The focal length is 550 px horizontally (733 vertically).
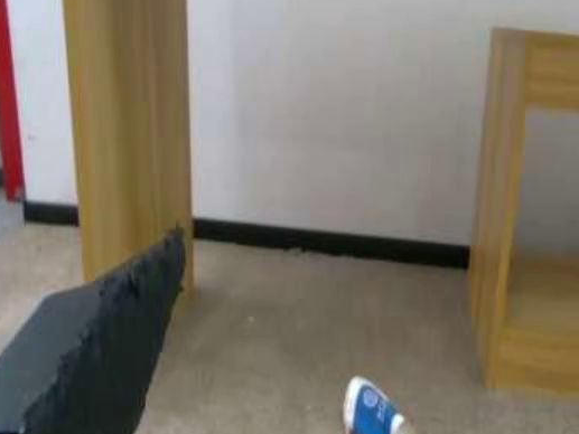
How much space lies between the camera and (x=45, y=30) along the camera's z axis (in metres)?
1.493

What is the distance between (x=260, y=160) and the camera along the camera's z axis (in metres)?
1.451

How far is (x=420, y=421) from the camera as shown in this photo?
0.851 metres

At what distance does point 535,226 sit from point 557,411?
0.542m

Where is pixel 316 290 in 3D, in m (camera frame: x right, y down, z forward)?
(0.065, 0.130, 1.255)

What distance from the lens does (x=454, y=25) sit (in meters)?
1.293

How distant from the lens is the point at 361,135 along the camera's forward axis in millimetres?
1385

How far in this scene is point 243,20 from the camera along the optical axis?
140.3 centimetres

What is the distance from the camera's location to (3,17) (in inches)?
65.45

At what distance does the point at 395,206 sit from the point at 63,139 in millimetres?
897

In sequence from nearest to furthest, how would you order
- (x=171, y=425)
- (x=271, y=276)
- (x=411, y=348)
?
1. (x=171, y=425)
2. (x=411, y=348)
3. (x=271, y=276)

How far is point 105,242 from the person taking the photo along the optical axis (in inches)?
34.84

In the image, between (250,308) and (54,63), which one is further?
(54,63)

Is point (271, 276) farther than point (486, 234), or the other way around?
point (271, 276)

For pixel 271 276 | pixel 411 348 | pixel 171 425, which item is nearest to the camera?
pixel 171 425

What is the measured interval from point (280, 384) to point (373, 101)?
2.141ft

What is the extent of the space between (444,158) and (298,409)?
696 mm

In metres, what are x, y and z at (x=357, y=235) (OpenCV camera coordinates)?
(0.183, 0.038, 1.420)

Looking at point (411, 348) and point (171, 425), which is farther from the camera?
point (411, 348)

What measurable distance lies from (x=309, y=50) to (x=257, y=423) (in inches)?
30.45

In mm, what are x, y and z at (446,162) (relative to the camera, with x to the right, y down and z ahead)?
(402, -104, 1345)

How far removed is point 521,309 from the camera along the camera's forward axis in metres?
0.983

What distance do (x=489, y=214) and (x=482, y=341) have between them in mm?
189
